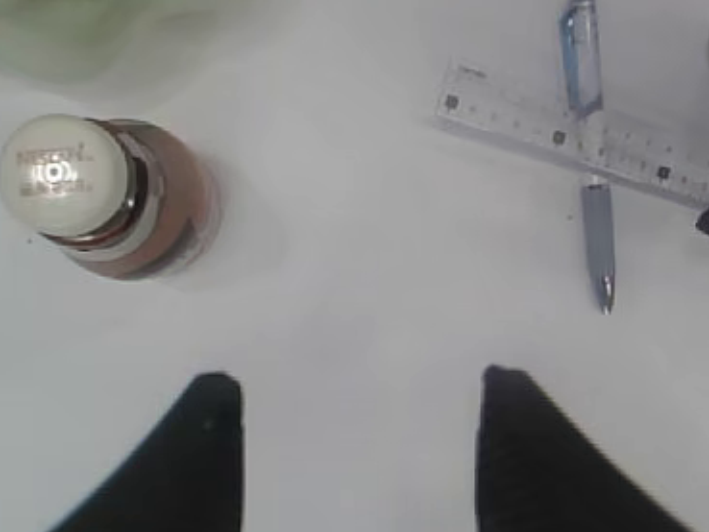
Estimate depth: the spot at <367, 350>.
Approx. 41.4 cm.
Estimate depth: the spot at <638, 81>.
Approx. 42.0 cm.
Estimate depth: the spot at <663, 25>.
Approx. 42.0 cm.
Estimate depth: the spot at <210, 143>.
Approx. 41.0 cm.
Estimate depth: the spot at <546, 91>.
Approx. 41.8 cm.
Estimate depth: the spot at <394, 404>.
Approx. 41.5 cm.
